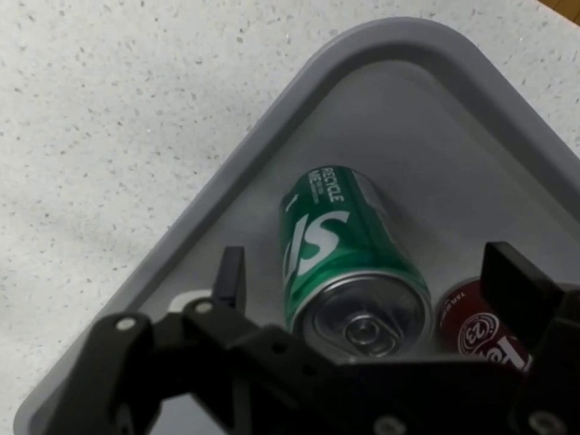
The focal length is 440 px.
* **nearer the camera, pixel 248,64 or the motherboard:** not visible
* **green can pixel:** 350,242
